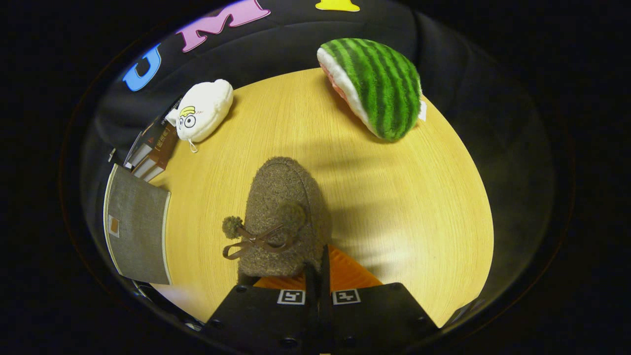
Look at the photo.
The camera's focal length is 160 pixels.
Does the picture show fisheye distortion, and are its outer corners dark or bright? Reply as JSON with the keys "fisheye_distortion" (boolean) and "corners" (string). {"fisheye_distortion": true, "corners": "dark"}
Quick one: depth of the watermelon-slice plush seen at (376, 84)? 15.5 centimetres
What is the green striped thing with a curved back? It is a plush toy shaped like a slice of watermelon.
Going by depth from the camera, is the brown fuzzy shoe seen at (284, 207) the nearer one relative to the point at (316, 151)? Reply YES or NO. YES
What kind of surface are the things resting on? They are resting on a light yellowish table with a wood-grain top.
